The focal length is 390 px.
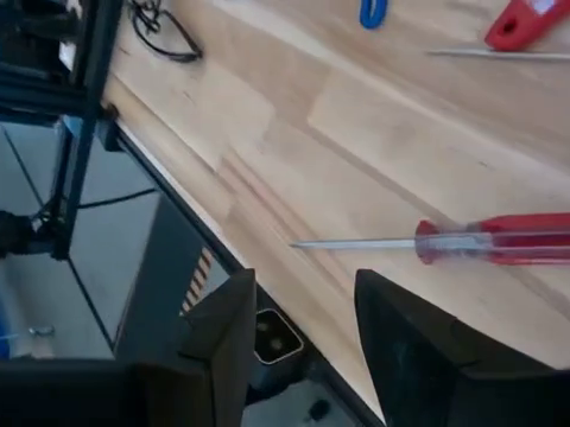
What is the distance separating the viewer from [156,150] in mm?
437

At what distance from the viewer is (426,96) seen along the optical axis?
23.3 centimetres

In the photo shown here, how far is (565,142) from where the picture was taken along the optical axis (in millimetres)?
191

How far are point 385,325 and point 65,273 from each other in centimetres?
321.5

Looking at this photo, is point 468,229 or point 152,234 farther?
point 152,234

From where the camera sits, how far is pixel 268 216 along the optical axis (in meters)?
0.323

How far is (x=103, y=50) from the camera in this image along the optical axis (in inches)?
19.37

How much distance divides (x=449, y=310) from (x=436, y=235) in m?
0.048

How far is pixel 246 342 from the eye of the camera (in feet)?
0.277

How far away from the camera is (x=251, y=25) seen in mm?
327

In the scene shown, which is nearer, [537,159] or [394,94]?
[537,159]

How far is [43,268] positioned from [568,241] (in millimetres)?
3716

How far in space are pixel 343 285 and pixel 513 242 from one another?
0.117 meters

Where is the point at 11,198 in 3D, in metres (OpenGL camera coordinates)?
(-2.620, 0.143, -3.543)

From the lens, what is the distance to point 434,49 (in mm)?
229

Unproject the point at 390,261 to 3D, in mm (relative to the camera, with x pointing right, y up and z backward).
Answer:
(69, -31, -254)

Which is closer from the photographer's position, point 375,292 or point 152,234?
point 375,292

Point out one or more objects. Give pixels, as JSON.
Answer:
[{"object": "red clear-handled screwdriver", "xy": [530, 237]}, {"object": "black cable", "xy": [162, 36]}]
